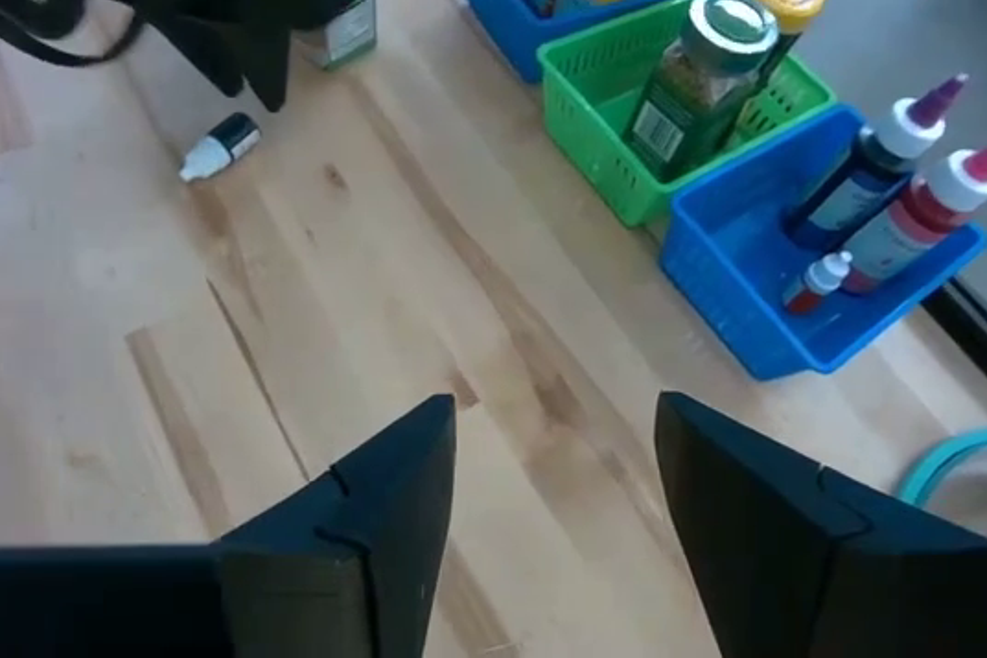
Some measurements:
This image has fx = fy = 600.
Making a two-panel strip of the small white bottle at (234, 133) and the white cap at (829, 270) arranged as they are in the photo, which panel goes on the right, the white cap at (829, 270) or the small white bottle at (234, 133)?
The white cap.
If a vertical crop line were drawn between the white cap at (829, 270) and the small white bottle at (234, 133), which side, right or left, should you keep to retain the small white bottle at (234, 133)?
Left.
Because of the blue bin at (730, 290), which side of the frame is the safe lane, right or left?
Left.
